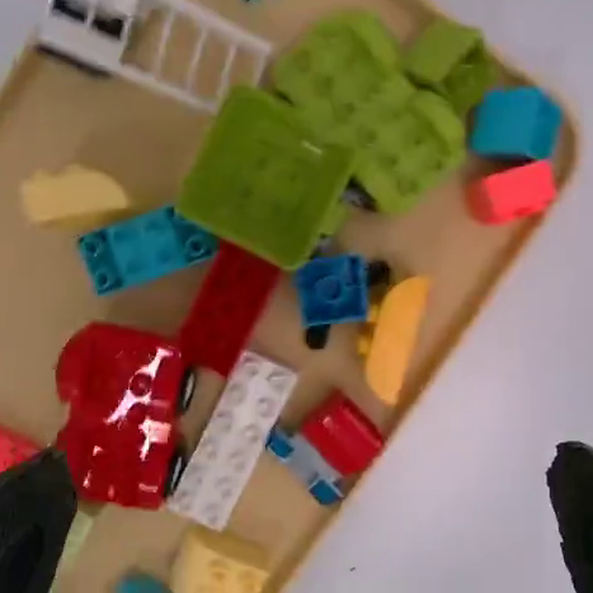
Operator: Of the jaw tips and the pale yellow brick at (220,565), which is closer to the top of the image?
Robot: the jaw tips
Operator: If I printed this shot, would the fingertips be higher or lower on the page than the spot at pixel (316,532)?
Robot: higher
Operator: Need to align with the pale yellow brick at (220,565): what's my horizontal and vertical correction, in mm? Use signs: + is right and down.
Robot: -49, +172
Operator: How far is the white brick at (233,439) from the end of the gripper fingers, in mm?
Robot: 177
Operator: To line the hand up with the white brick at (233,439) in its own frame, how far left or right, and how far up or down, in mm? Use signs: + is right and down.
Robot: -42, +112
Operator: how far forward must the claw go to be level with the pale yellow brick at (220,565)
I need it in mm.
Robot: 100
